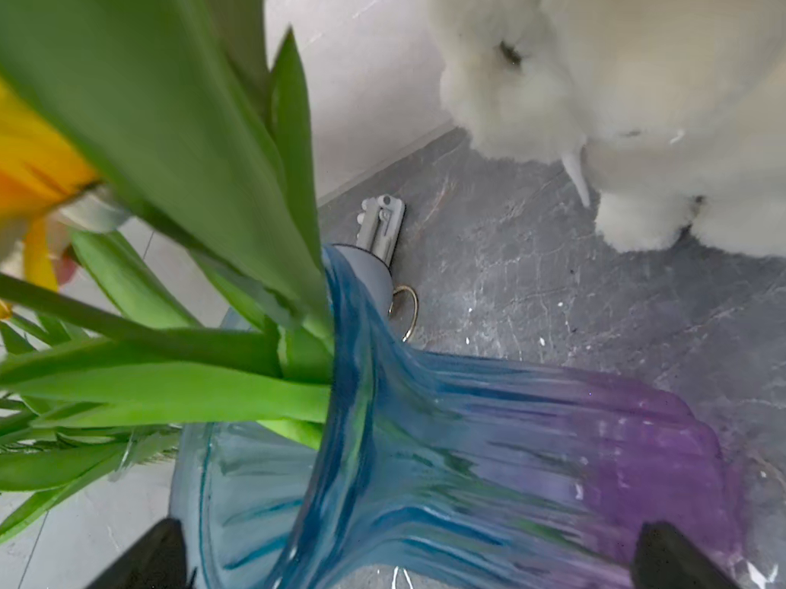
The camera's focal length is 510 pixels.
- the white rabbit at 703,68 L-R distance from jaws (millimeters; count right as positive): 73
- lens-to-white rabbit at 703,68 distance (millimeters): 134
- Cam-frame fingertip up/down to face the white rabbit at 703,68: up
